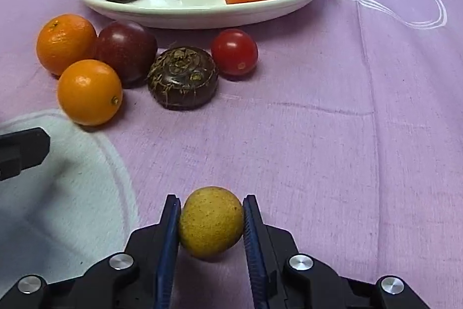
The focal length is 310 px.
- If the red tomato at (x=233, y=49) is ranked as more distant from the camera than the small yellow fruit at (x=211, y=220), is that ranking wrong or correct?
- Correct
- Once the picture is rotated 180 degrees, which would have the smaller top-origin y pixel value, the small yellow fruit at (x=211, y=220) or the red tomato at (x=233, y=49)?
- The small yellow fruit
